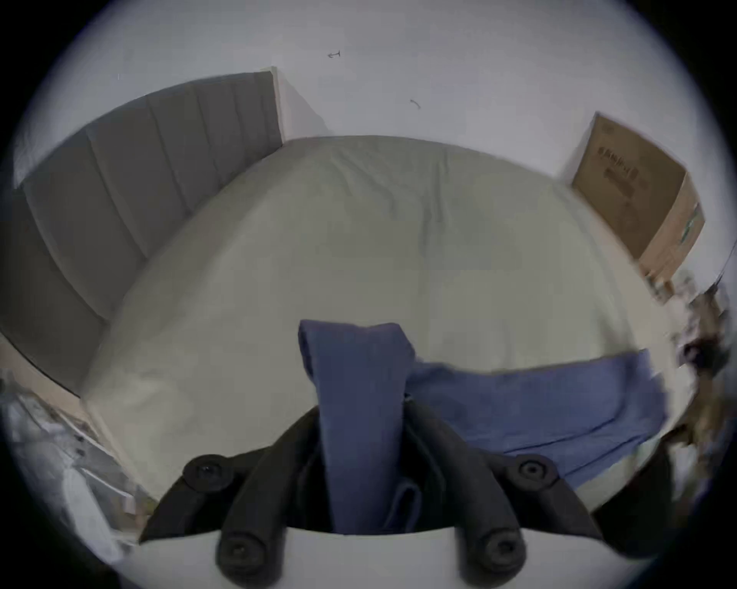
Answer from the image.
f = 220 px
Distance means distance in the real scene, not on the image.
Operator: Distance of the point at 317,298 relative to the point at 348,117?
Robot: Approximately 933 millimeters.
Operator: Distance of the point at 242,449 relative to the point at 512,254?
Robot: Approximately 444 millimeters.
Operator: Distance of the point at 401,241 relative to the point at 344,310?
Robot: Approximately 150 millimeters.
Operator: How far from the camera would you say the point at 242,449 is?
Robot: 162 millimeters from the camera.
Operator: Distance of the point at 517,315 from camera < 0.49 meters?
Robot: Yes.
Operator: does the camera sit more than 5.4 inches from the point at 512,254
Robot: Yes.
